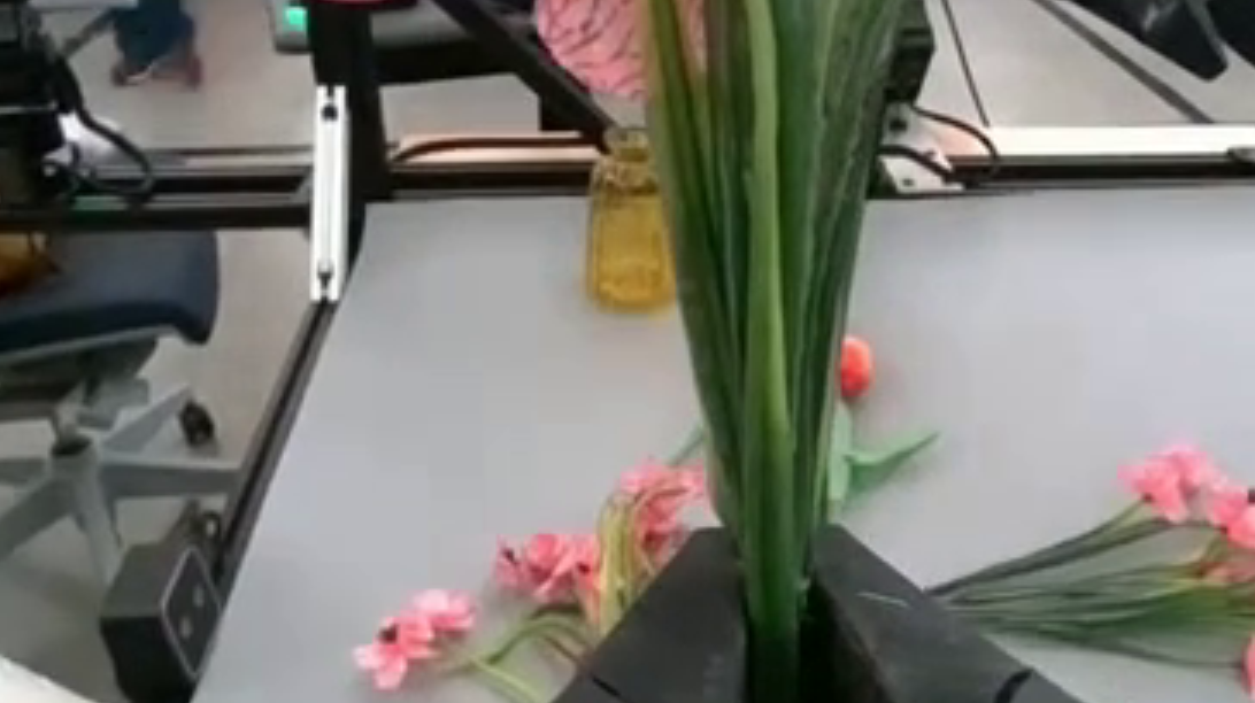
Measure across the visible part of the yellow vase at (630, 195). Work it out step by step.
True size ≈ 11.2 cm
Opposite edges: (630, 132), (630, 308)
Size in the image = 308 - 132 = 176 px
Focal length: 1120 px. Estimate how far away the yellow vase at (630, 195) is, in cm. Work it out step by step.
Depth = focal length × true size / size in the image = 1120 × 11.2 / 176 = 71.3 cm
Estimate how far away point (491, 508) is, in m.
0.564
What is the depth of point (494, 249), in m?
0.807
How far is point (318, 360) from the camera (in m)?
0.685
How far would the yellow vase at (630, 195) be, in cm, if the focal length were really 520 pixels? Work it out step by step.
Depth = focal length × true size / size in the image = 520 × 11.2 / 176 = 33.1 cm
